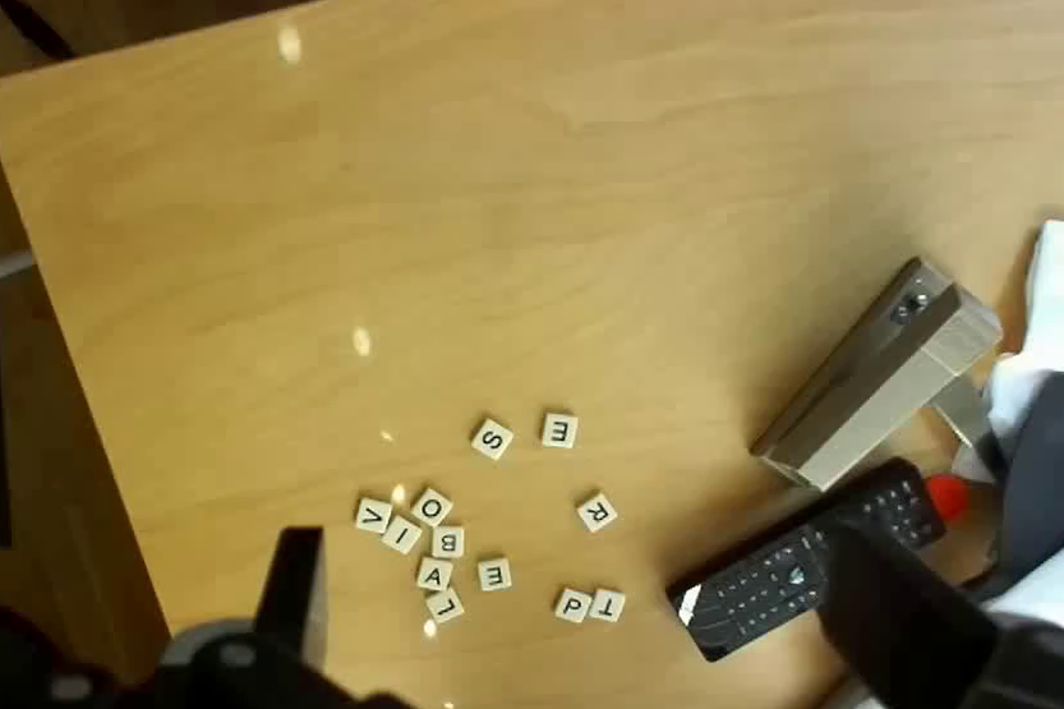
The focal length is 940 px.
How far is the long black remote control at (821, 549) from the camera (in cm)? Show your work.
Actual size ≈ 15.3 cm
Edge pixels: (685, 626), (927, 491)
Size in pixels = √((927 - 685)² + (626 - 491)²) = 277 px
Distance = focal length · actual size / size in pixels = 940 · 15.3 / 277 = 51.9 cm
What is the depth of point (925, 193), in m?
0.50
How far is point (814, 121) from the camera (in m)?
0.49
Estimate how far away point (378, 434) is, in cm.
54.1
